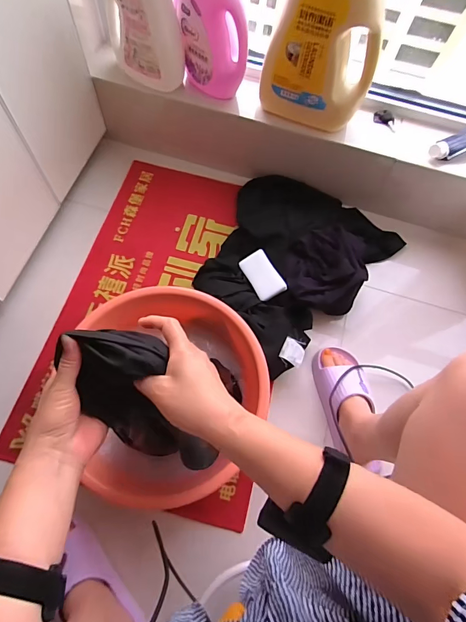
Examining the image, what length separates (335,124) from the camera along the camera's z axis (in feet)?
2.679

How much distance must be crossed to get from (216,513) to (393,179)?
0.957m

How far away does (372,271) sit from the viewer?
1.291 m

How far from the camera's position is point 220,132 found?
39.47 inches

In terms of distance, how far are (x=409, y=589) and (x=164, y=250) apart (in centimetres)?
77.2

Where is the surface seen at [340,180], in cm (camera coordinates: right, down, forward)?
(29.7, -36.2, 98.5)

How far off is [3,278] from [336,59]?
2.675 feet

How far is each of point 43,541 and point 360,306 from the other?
128.4 centimetres

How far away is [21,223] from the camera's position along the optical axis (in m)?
0.749

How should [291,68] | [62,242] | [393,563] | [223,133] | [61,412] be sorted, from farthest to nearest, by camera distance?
1. [223,133]
2. [62,242]
3. [291,68]
4. [61,412]
5. [393,563]

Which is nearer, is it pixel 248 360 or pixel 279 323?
pixel 248 360

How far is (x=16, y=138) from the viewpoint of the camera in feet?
2.172

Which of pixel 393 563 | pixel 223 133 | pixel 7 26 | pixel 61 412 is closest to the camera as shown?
pixel 393 563

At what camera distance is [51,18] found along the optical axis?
65.0cm

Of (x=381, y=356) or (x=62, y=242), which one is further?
(x=381, y=356)

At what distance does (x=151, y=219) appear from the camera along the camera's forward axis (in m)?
0.915

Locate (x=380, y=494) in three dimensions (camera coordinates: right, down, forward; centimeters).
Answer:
(11.7, 14.5, 28.9)

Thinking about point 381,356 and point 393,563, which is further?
point 381,356

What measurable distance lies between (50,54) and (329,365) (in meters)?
0.841

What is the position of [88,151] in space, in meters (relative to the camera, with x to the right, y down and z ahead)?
(-0.380, -0.420, 0.922)

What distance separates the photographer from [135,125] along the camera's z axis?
97.0 cm

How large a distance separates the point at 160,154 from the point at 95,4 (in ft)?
1.171

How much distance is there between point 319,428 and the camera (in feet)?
2.476
